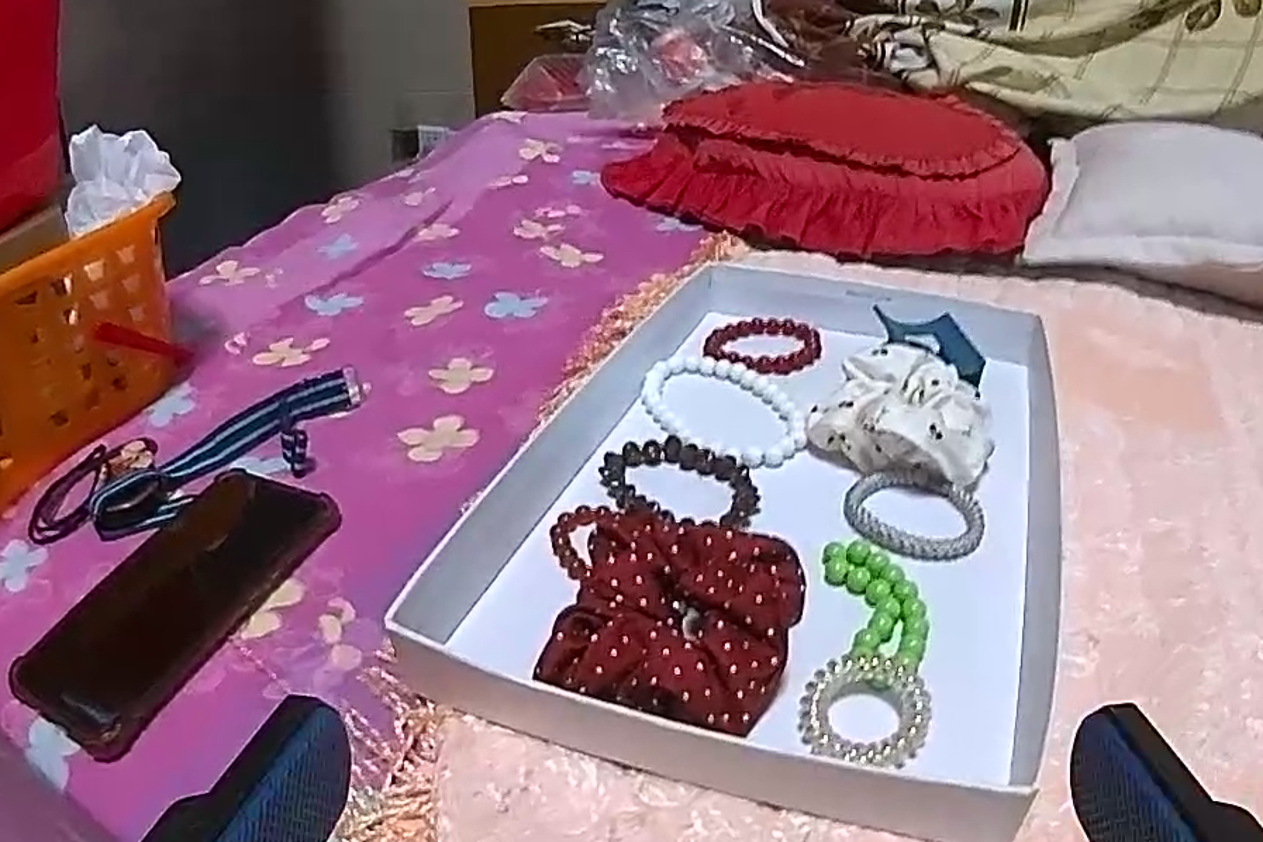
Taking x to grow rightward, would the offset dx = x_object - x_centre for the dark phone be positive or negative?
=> Negative.
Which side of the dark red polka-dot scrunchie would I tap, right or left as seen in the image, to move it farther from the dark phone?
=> Left.
